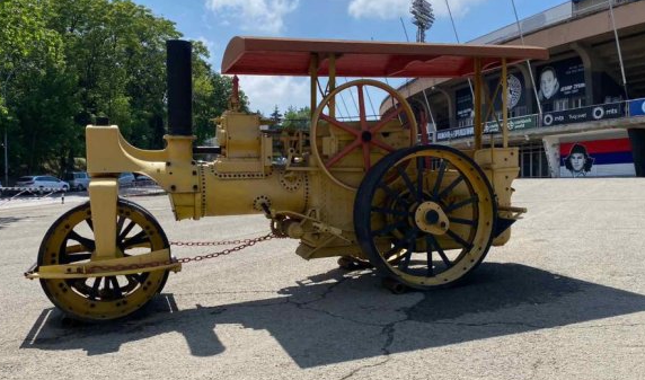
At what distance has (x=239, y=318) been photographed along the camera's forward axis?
5.46 meters

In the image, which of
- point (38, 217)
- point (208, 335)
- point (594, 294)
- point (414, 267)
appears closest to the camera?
point (208, 335)

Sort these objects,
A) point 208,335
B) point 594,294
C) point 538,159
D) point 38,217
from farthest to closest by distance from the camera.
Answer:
1. point 538,159
2. point 38,217
3. point 594,294
4. point 208,335

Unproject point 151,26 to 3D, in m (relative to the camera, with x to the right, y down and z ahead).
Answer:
(-13.44, -12.87, 47.21)

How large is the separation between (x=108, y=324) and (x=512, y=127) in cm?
3973

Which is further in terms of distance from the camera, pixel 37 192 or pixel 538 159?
pixel 538 159

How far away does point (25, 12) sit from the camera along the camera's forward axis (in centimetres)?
2106

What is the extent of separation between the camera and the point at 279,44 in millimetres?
5550

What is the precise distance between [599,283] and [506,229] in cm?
113

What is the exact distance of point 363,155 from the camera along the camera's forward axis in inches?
253

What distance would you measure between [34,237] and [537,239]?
10155 mm

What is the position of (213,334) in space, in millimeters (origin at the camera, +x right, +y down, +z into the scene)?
(-914, 1214, 4993)

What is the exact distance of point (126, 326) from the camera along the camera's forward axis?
5.29 m

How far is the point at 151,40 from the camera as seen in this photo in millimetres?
47735

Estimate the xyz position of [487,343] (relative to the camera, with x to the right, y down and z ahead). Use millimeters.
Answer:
(1265, 1174, 4488)

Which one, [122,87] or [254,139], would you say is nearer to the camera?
[254,139]

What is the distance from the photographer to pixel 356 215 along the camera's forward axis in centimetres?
595

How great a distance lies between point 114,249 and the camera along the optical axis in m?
5.42

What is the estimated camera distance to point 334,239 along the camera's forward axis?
6.31 meters

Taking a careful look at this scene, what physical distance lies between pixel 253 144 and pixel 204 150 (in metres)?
0.51

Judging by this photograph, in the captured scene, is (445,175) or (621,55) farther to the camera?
(621,55)

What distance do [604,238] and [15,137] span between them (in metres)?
39.4

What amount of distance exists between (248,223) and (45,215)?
8.99m
